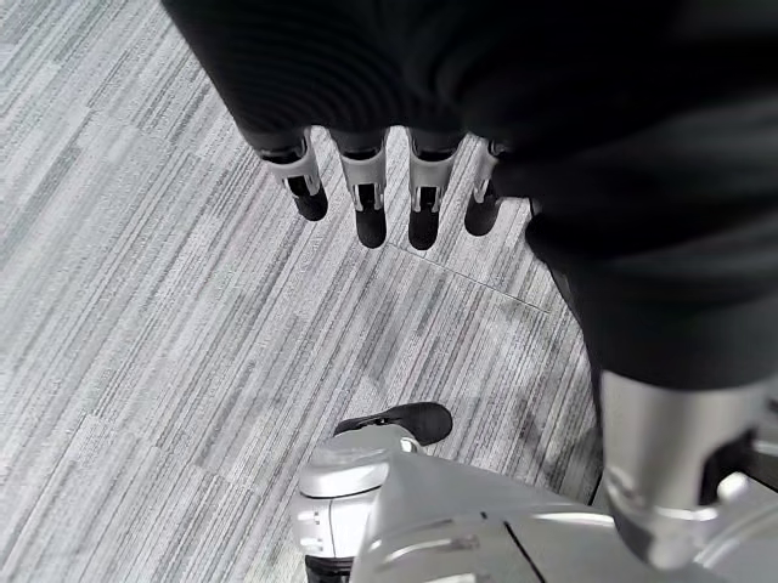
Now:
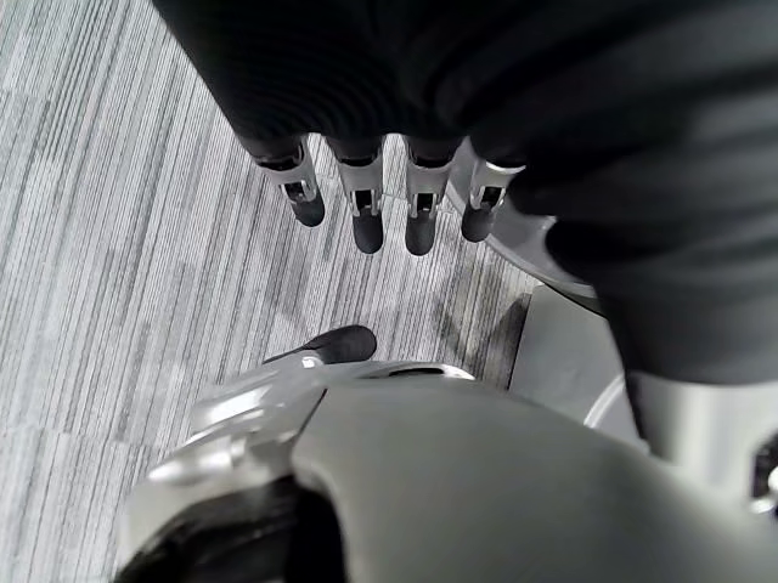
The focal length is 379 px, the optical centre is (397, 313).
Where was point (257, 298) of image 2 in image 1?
[350, 358]
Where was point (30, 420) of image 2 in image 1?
[132, 428]
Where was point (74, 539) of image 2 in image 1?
[131, 554]
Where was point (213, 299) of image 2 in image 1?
[312, 352]
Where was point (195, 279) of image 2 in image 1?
[302, 332]
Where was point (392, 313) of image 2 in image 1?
[472, 399]
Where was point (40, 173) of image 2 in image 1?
[206, 223]
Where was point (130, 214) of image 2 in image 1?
[266, 268]
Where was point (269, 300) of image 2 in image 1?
[360, 362]
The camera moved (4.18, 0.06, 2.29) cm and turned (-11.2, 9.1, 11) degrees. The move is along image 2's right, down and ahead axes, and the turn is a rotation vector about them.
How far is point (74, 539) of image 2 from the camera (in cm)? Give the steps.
In image 1: (131, 554)
Lens distortion: small
Corrected for the turn = (131, 554) rotated by (11.2, -9.1, -11) degrees = (116, 531)
Parallax in x = 116 - 74 = 42 px
Pixels from centre = 116 - 397 = -281 px
Depth = (focal length × move right - pixels from centre × move ahead) / parallax = (379 × 4.18 - (-281) × 2.29) / 42 = (1584.22 - (-643.49)) / 42 = 2227.71 / 42 = 53.0 cm
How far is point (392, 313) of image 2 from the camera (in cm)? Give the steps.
In image 1: (472, 399)
Lens distortion: small
Corrected for the turn = (472, 399) rotated by (11.2, -9.1, -11) degrees = (417, 313)
Parallax in x = 417 - 392 = 25 px
Pixels from centre = 417 - 397 = 20 px
Depth = (focal length × move right - pixels from centre × move ahead) / parallax = (379 × 4.18 - 20 × 2.29) / 25 = (1584.22 - 45.8) / 25 = 1538.42 / 25 = 61.5 cm
